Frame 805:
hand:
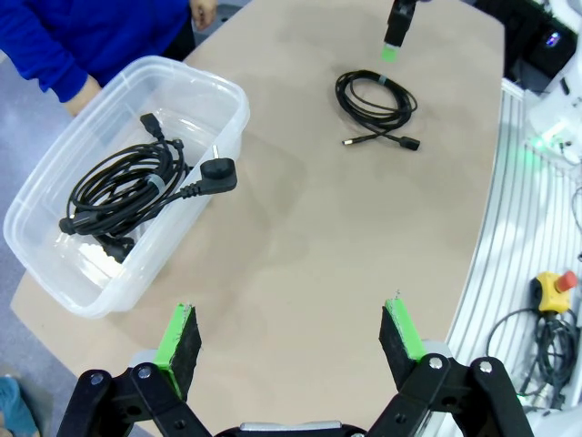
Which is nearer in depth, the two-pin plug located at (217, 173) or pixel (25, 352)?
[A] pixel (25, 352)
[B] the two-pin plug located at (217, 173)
B
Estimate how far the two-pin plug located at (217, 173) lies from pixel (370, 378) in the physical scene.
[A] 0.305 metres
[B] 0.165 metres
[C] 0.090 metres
A
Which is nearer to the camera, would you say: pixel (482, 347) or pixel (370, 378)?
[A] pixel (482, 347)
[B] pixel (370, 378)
B
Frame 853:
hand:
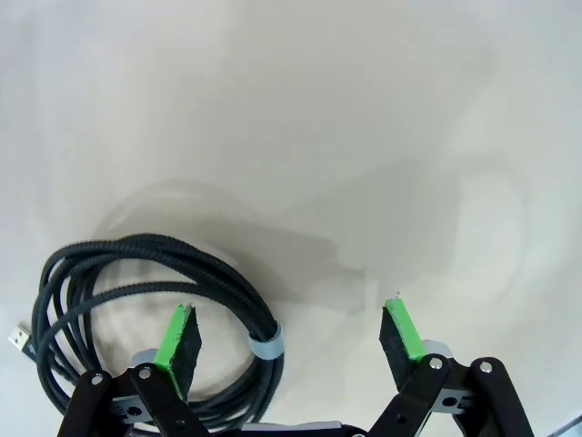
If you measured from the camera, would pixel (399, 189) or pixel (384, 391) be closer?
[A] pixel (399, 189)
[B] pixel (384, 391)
A
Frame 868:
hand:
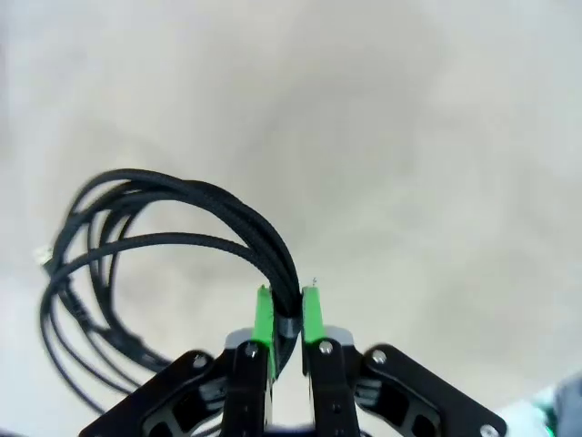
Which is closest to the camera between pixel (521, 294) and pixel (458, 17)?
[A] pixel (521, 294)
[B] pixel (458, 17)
B
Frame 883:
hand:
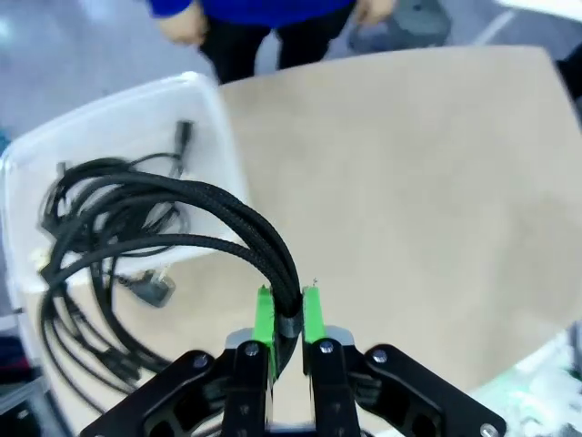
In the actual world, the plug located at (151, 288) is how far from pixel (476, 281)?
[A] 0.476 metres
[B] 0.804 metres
A
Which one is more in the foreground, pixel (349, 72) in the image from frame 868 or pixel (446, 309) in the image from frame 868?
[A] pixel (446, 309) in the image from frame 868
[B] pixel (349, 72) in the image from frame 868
B
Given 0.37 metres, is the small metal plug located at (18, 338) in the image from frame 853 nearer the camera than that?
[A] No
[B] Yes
B
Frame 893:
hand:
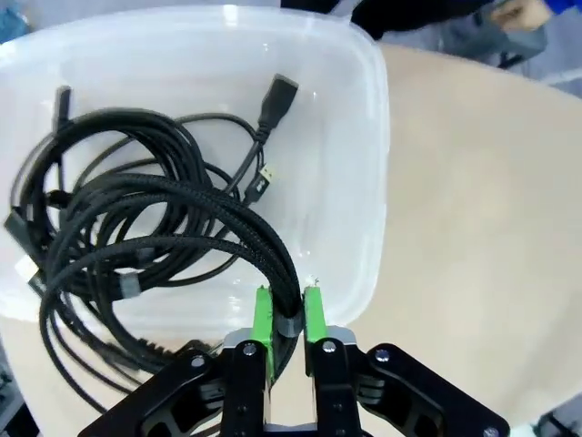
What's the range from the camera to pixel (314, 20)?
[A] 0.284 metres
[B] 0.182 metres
B
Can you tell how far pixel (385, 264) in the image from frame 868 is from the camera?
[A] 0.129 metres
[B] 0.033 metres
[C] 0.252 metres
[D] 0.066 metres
C
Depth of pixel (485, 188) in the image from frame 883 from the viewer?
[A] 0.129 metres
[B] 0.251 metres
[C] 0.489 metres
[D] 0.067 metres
C
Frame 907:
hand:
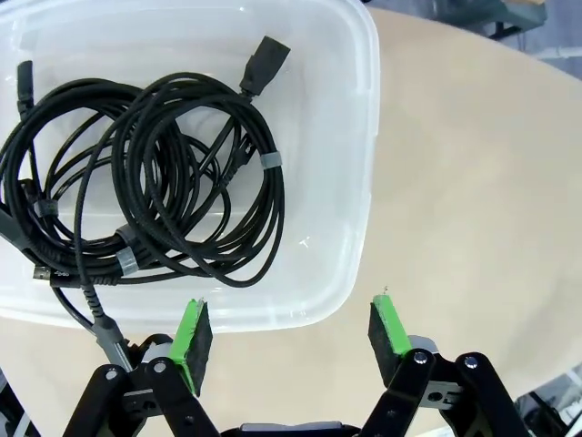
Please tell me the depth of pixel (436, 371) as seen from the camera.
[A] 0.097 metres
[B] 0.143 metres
A
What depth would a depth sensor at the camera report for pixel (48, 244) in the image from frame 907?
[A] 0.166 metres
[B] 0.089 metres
A
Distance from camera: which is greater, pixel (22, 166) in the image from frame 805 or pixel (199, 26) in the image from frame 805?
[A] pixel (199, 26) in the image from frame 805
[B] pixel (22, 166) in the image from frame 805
B
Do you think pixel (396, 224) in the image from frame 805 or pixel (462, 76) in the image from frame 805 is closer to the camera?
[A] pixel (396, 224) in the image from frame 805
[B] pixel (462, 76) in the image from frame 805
A
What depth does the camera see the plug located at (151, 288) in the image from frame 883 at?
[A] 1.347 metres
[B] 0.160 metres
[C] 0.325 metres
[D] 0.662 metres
C
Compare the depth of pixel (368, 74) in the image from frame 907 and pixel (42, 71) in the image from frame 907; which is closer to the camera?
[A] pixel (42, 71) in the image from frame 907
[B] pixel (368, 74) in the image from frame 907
B
